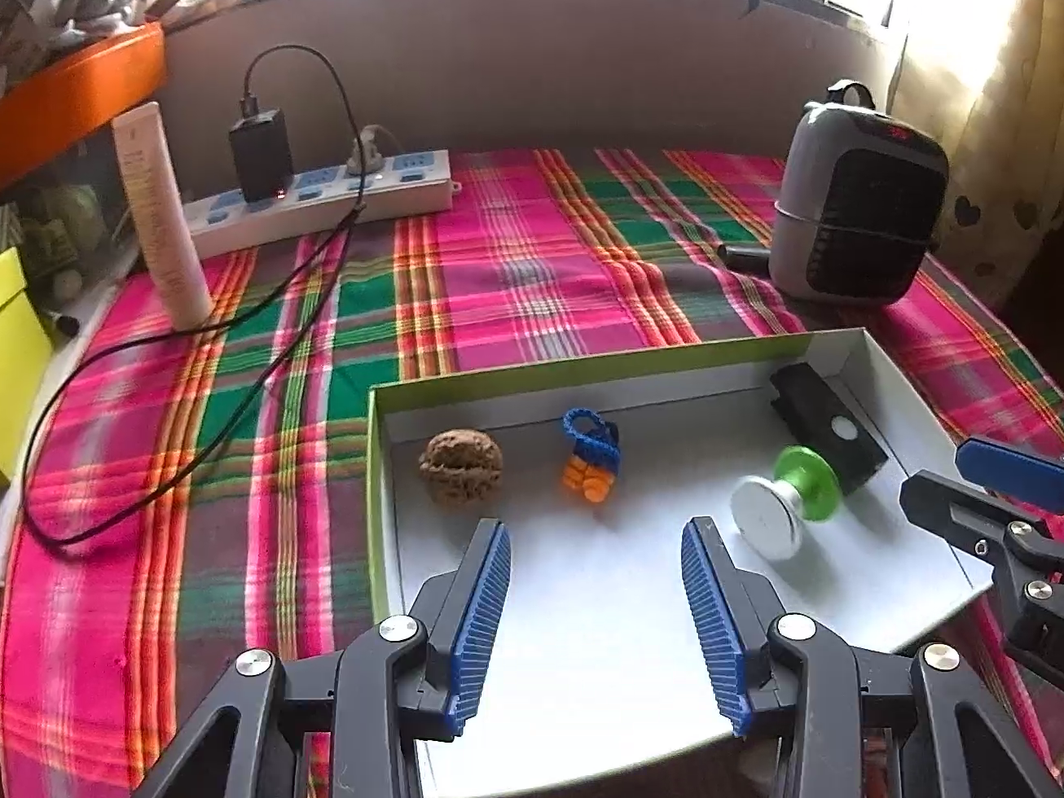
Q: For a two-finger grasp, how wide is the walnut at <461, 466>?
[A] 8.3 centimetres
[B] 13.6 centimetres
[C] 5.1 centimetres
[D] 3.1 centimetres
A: D
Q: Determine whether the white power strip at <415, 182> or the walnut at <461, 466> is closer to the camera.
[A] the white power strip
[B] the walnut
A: B
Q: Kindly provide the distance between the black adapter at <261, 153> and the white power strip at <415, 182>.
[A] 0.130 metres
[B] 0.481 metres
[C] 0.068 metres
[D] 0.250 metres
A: A
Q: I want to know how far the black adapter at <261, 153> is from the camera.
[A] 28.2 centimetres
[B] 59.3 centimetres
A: A
